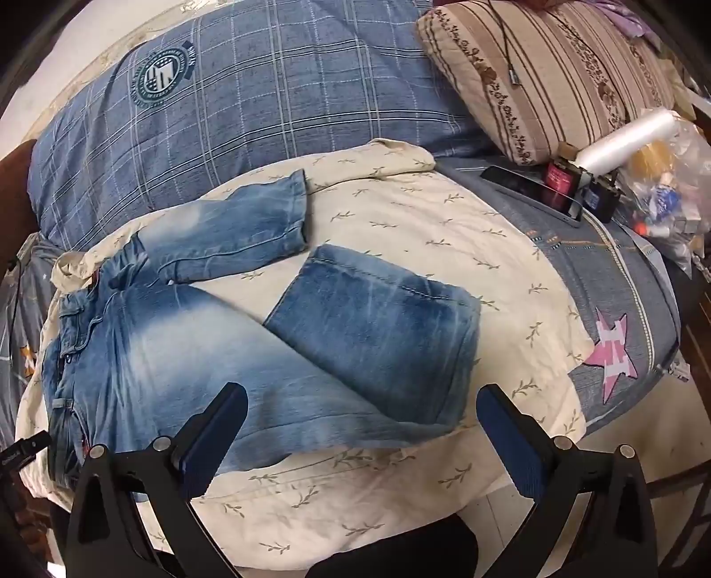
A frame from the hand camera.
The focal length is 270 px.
Input: Checking: how far is the spot at pixel (230, 126) from the spot at pixel (496, 280)?
A. 0.845 m
B. 0.402 m
Output: B.
Input: Between the spot at pixel (545, 369) and the spot at pixel (214, 171), what's closest to the camera?
A. the spot at pixel (214, 171)
B. the spot at pixel (545, 369)
Output: B.
Input: Which is further off, the spot at pixel (354, 523) or the spot at pixel (230, 126)?
A. the spot at pixel (230, 126)
B. the spot at pixel (354, 523)
Output: A.
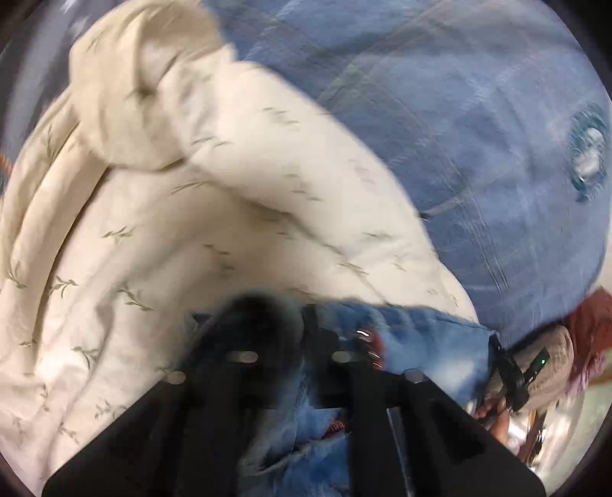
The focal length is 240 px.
Input: Checking: how far is the spot at pixel (344, 390) from the spot at pixel (375, 56)?
A. 0.132 m
B. 0.059 m
C. 0.089 m
D. 0.197 m
Output: D.
Input: Between the spot at pixel (195, 380) and the spot at pixel (367, 60), what's closest to the camera?
A. the spot at pixel (195, 380)
B. the spot at pixel (367, 60)
Output: A.
Input: Which is further off, the spot at pixel (375, 56) or the spot at pixel (344, 390)?
A. the spot at pixel (344, 390)
B. the spot at pixel (375, 56)
Output: B.
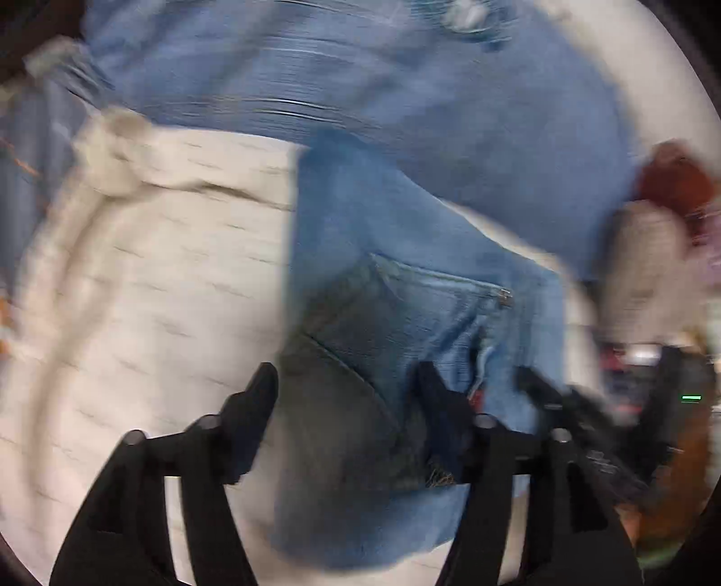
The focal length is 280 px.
Input: Checking: how far is the spot at pixel (357, 84) from the spot at pixel (455, 193)?
A. 0.323 m
B. 0.190 m
C. 0.112 m
Output: B.
Input: Between the spot at pixel (517, 216) and the spot at pixel (357, 84), what's closest to the camera?
A. the spot at pixel (357, 84)
B. the spot at pixel (517, 216)
Output: A.
Input: Which is further off, the spot at pixel (455, 193) or the spot at pixel (266, 483)?
A. the spot at pixel (455, 193)
B. the spot at pixel (266, 483)
Output: A.
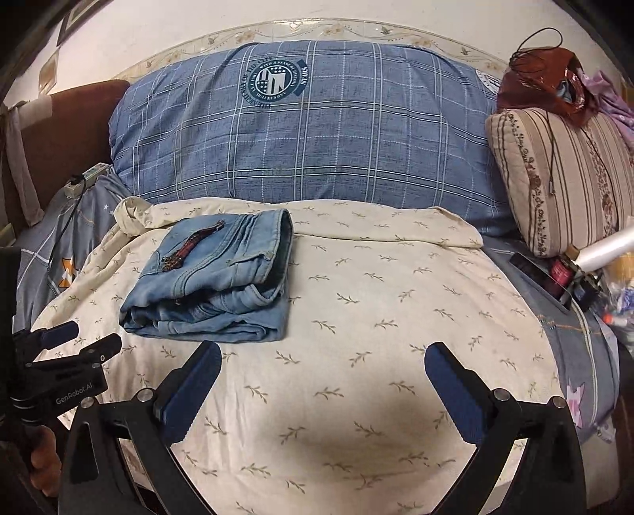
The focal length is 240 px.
Input: Checking: how far is the spot at pixel (232, 393) from the spot at pixel (228, 206)?
A. 0.676 m
B. 0.401 m
C. 1.140 m
D. 0.238 m
Output: B.
Input: Between the spot at pixel (167, 387) and the spot at pixel (232, 393), what's closest to the camera?
A. the spot at pixel (167, 387)
B. the spot at pixel (232, 393)
Output: A.
Input: Which is further off, the spot at pixel (264, 248) or the spot at pixel (334, 188)?
A. the spot at pixel (264, 248)
B. the spot at pixel (334, 188)
Output: B.
